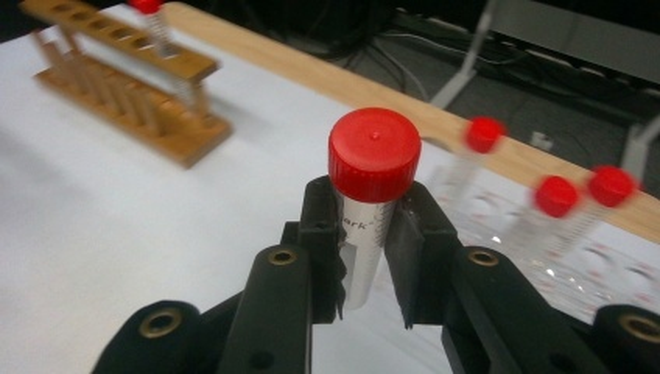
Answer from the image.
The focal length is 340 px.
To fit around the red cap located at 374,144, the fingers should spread 18 millimetres.
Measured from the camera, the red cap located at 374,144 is 68 millimetres away.
